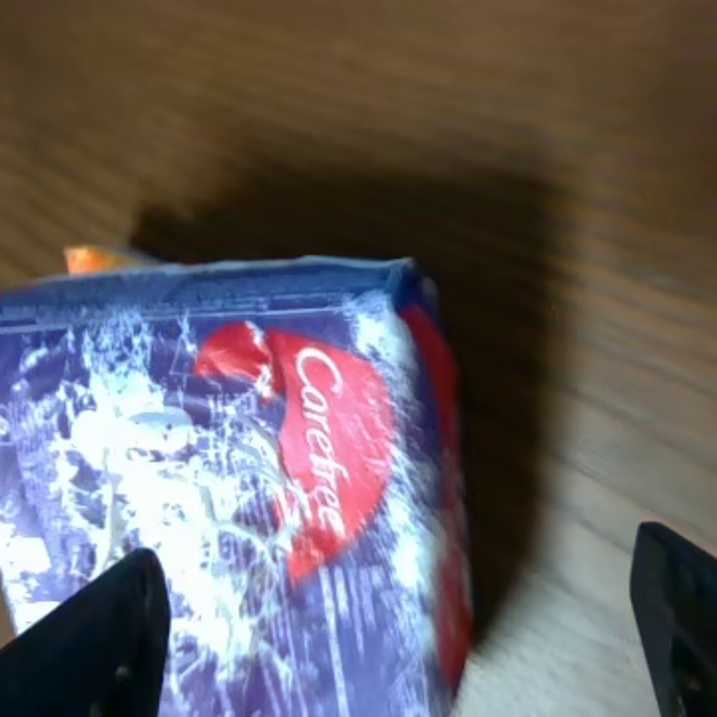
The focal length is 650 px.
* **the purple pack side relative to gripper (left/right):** left
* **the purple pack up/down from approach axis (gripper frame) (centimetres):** 0.3 up
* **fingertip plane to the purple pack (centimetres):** 5.0
